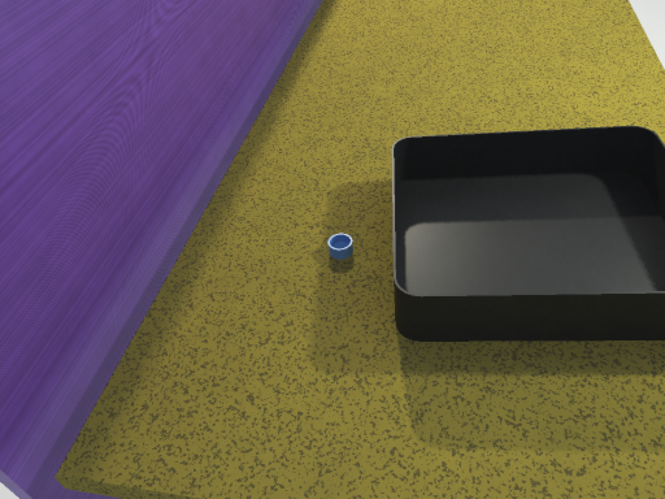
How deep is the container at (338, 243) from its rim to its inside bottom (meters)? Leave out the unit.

0.013

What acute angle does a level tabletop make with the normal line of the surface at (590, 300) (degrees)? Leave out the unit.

1

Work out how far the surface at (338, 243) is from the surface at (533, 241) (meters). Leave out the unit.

0.253

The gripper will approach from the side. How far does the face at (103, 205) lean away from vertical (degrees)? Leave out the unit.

0

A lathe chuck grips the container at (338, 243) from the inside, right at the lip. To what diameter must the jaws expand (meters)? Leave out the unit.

0.028

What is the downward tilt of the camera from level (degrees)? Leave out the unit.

43

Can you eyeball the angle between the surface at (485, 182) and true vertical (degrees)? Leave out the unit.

89

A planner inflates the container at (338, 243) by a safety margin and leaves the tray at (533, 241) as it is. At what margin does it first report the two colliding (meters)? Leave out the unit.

0.054

